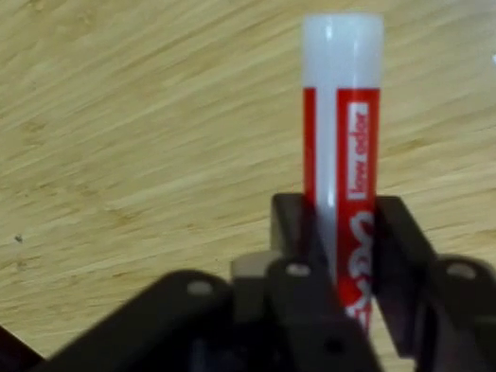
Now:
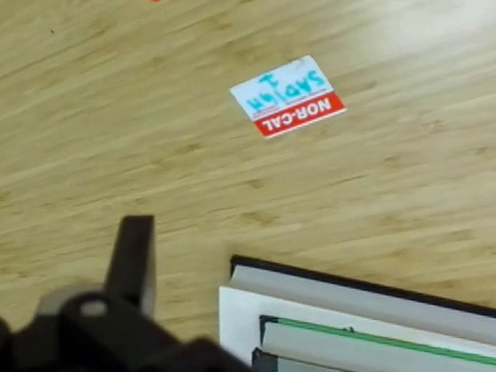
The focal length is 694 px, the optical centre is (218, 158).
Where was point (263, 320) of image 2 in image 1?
out of view
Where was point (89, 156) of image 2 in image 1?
[254, 164]
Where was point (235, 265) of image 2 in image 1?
hidden
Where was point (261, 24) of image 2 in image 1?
out of view
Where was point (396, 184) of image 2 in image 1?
out of view
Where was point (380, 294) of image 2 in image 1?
out of view
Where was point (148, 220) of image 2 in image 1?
on the gripper
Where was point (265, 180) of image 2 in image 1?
out of view
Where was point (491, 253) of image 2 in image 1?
out of view
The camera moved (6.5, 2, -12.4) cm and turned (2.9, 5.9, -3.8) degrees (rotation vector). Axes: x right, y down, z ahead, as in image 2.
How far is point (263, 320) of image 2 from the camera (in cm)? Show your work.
Same point in image 1: out of view, so can't triangulate
Depth by eye ~ 49.0 cm
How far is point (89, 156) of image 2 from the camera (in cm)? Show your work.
Same point in image 1: (254, 164)
Lens distortion: small
With the camera's turn undone = (254, 164) rotated by (-2.9, -5.9, 3.8) degrees = (181, 199)
Disparity in x = 181 - 89 = 92 px
Pixels from centre = 181 - 218 = -37 px
Depth = (focal length * move right - pixels from centre * move ahead) / disparity = (694 * 6.5 - (-37) * (-12.4)) / 92 = (4511 - 458.8) / 92 = 4052.2 / 92 = 44.0 cm
